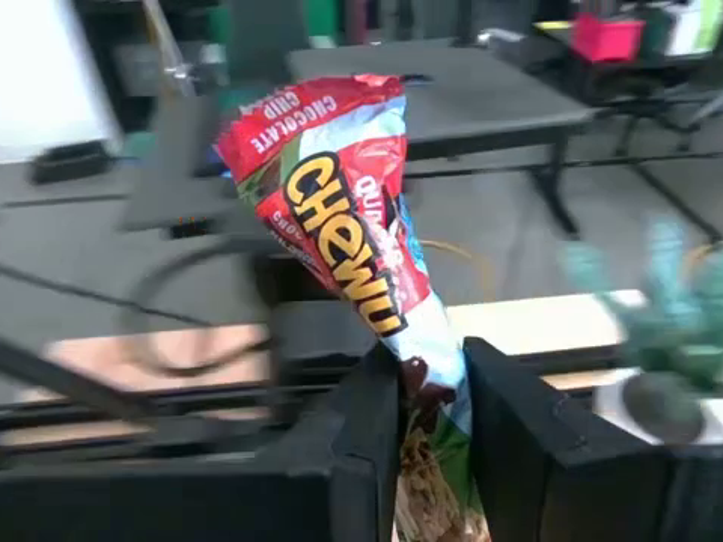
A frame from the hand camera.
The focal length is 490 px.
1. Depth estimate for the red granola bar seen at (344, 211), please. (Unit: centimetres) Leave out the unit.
8.5
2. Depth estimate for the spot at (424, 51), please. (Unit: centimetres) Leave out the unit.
118.2
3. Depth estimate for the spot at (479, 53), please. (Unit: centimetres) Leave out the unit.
116.0
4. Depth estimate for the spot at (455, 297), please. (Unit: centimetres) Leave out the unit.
198.6
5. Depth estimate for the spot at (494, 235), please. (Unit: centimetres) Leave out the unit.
232.8
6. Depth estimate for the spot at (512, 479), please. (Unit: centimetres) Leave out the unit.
7.1
